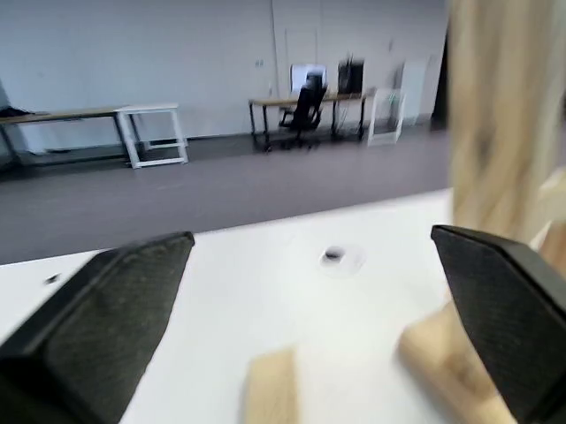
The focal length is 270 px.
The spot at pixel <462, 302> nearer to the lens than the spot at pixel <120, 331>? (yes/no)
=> No
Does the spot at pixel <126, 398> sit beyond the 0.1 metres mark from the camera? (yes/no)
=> No
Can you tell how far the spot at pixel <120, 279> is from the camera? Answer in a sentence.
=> The camera sees the spot at pixel <120, 279> at a depth of 0.062 metres.
